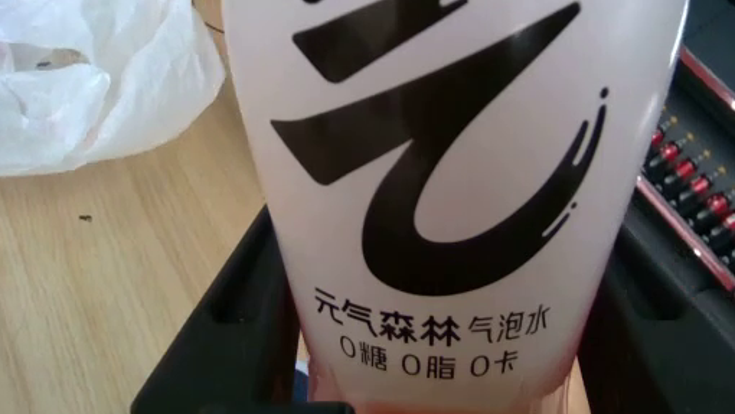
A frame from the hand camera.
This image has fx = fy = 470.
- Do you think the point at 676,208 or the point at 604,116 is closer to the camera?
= point at 604,116
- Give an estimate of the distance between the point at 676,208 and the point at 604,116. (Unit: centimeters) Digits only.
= 177.4
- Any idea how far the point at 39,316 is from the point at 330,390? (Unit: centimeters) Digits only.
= 17.8
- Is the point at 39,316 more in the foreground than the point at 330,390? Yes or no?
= no
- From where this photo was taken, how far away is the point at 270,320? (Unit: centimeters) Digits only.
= 8.0
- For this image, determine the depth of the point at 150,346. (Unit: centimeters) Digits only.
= 23.8
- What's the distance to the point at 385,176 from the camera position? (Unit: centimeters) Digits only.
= 6.3
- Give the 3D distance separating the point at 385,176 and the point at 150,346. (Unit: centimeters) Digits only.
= 21.9
